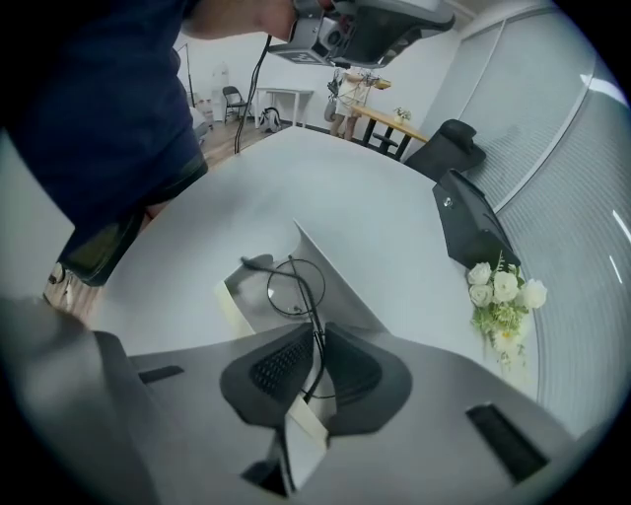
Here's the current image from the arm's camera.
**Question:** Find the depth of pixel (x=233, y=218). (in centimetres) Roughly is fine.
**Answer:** Roughly 18 centimetres from the viewpoint.

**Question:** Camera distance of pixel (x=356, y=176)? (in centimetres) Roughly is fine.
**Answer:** 28 centimetres, roughly.

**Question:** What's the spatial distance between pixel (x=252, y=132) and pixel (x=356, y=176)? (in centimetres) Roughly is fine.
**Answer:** ~264 centimetres

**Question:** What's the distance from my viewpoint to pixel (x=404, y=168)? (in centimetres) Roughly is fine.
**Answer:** That's 36 centimetres.

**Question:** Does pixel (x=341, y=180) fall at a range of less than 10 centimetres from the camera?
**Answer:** No

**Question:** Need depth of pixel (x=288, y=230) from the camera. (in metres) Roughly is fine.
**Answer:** It's roughly 0.19 metres from the lens.

